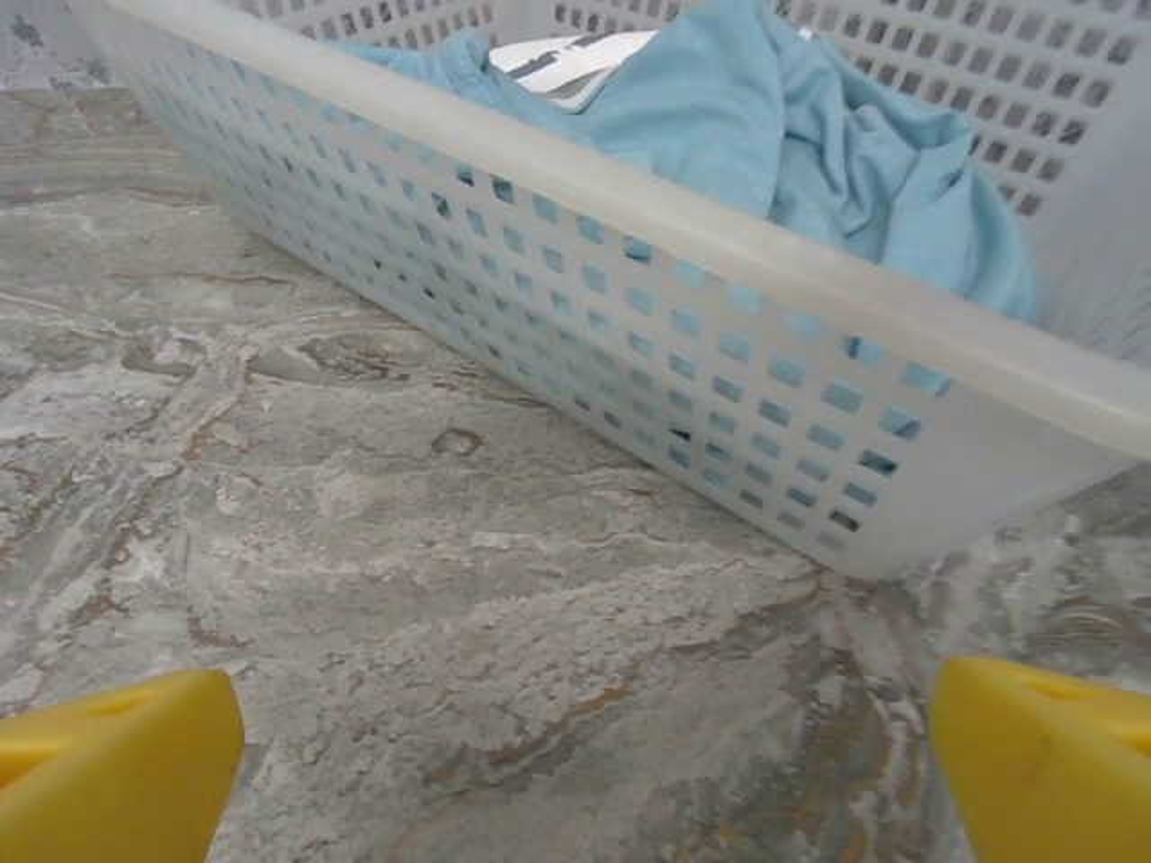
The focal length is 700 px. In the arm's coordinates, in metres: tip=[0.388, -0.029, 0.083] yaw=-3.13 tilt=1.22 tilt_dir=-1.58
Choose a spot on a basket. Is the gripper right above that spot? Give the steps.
Basket: pixel (481, 225)
Where the gripper would land: (570, 837)
Gap right in the picture ≈ -0.021 m
Gap up in the picture ≈ 0.098 m
Picture right, in the arm's axes = (cos(yaw), sin(yaw)) = (cos(-3.13), sin(-3.13)) = (-1.000, -0.012)
Picture up, in the arm's axes = (-sin(yaw), cos(yaw)) = (0.012, -1.000)
Move = gap right × picture right + gap up × picture up = -0.021 × (-1.000, -0.012) + 0.098 × (0.012, -1.000) = (0.022, -0.098) m
Goal = tip + move = (0.388, -0.029) + (0.022, -0.098) = (0.410, -0.127) m
Length of the move = √(0.022² + (-0.098)²) = 0.100 m
Lined up (within 0.02 m)? 0.100 ≥ 0.02, so no
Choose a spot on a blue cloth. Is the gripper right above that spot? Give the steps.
Blue cloth: pixel (738, 108)
Where the gripper would land: (570, 837)
Gap right in the picture ≈ 0.051 m
Gap up in the picture ≈ 0.182 m
Picture right, in the arm's axes = (cos(yaw), sin(yaw)) = (cos(-3.13), sin(-3.13)) = (-1.000, -0.012)
Picture up, in the arm's axes = (-sin(yaw), cos(yaw)) = (0.012, -1.000)
Move = gap right × picture right + gap up × picture up = 0.051 × (-1.000, -0.012) + 0.182 × (0.012, -1.000) = (-0.049, -0.183) m
Goal = tip + move = (0.388, -0.029) + (-0.049, -0.183) = (0.339, -0.212) m
Length of the move = √((-0.049)² + (-0.183)²) = 0.189 m
Lined up (within 0.02 m)? 0.189 ≥ 0.02, so no
